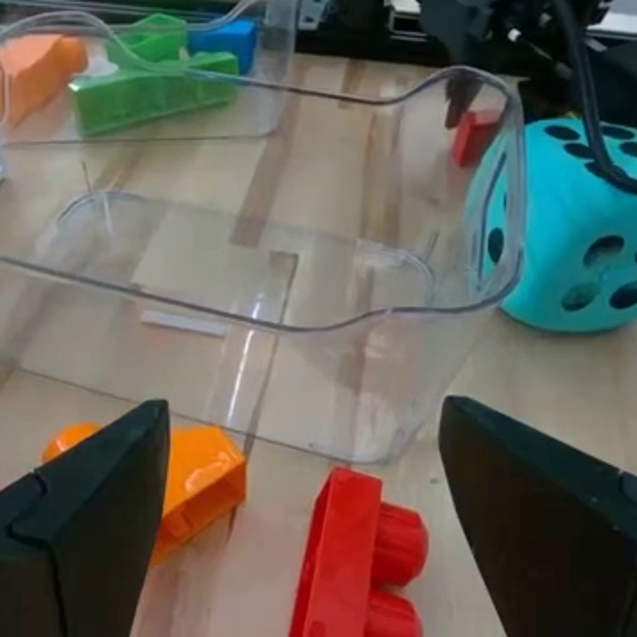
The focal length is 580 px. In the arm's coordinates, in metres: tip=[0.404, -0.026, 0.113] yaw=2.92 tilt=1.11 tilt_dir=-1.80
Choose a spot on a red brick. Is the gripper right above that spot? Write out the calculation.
Red brick: at (359, 557)
Where the gripper would land: (277, 629)
Gap right in the picture ≈ 0.026 m
Gap up in the picture ≈ 0.013 m
Picture right, in the arm's axes = (cos(yaw), sin(yaw)) = (cos(2.92), sin(2.92)) = (-0.976, 0.220)
Picture up, in the arm's axes = (-sin(yaw), cos(yaw)) = (-0.220, -0.976)
Move = gap right × picture right + gap up × picture up = 0.026 × (-0.976, 0.220) + 0.013 × (-0.220, -0.976) = (-0.028, -0.007) m
Goal = tip + move = (0.404, -0.026) + (-0.028, -0.007) = (0.376, -0.033) m
Length of the move = √((-0.028)² + (-0.007)²) = 0.029 m
Lined up (within 0.02 m)? 0.029 ≥ 0.02, so no
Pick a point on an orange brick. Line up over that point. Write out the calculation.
Orange brick: at (189, 485)
Where the gripper would land: (277, 629)
Gap right in the picture ≈ -0.032 m
Gap up in the picture ≈ 0.039 m
Picture right, in the arm's axes = (cos(yaw), sin(yaw)) = (cos(2.92), sin(2.92)) = (-0.976, 0.220)
Picture up, in the arm's axes = (-sin(yaw), cos(yaw)) = (-0.220, -0.976)
Move = gap right × picture right + gap up × picture up = -0.032 × (-0.976, 0.220) + 0.039 × (-0.220, -0.976) = (0.023, -0.045) m
Goal = tip + move = (0.404, -0.026) + (0.023, -0.045) = (0.427, -0.071) m
Length of the move = √(0.023² + (-0.045)²) = 0.051 m
Lined up already (within 0.02 m)? 0.051 ≥ 0.02, so no
